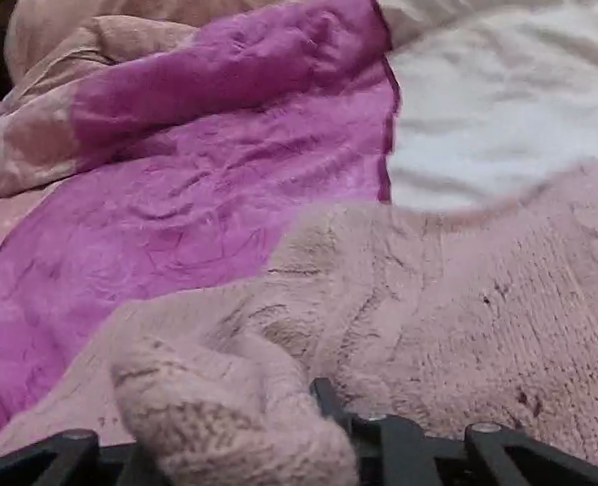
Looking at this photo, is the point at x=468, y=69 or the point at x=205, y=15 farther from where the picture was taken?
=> The point at x=205, y=15 is further away.
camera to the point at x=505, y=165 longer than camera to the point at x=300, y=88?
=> No
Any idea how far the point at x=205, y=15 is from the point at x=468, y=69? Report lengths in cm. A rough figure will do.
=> 61 cm
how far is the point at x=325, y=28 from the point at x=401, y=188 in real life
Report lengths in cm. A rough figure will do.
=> About 31 cm apart.
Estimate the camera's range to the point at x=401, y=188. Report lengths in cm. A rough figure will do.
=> I'd estimate 34 cm.
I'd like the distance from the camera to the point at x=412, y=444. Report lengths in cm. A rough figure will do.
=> That's 8 cm.
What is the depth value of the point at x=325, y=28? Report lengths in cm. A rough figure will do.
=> Roughly 57 cm from the viewpoint.
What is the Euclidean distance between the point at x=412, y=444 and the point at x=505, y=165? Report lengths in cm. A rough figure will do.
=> approx 27 cm
